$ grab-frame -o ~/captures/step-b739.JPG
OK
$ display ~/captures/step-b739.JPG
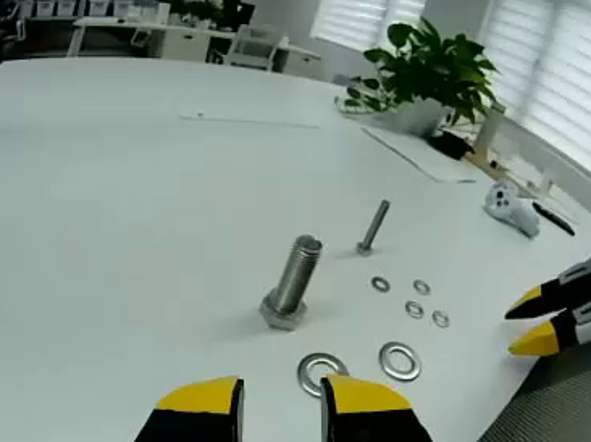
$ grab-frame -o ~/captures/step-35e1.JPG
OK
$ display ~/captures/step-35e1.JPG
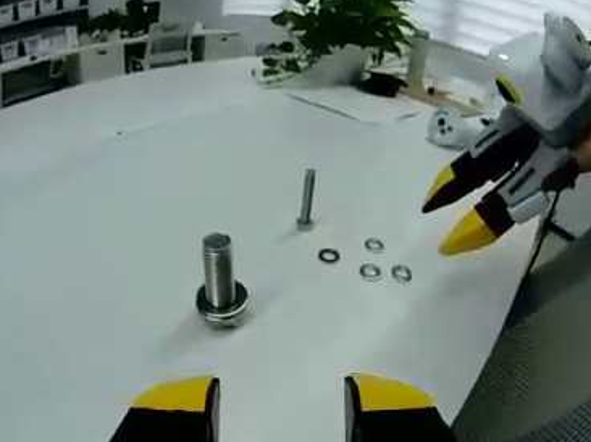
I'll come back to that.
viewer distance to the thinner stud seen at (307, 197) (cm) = 31.9
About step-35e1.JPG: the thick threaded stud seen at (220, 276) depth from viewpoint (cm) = 20.7
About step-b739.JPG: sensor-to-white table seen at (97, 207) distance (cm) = 28.0
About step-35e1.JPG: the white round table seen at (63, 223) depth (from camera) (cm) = 30.1
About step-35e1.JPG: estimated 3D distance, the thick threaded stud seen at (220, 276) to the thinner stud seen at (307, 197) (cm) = 13.8
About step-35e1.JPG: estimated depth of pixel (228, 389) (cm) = 18.9
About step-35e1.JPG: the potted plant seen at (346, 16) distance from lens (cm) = 83.1
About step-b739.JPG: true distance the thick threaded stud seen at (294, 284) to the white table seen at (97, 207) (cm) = 20.1
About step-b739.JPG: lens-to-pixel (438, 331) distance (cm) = 27.8
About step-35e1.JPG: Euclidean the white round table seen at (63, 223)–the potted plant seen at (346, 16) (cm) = 87.6
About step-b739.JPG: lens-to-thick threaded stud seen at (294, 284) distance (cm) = 22.0
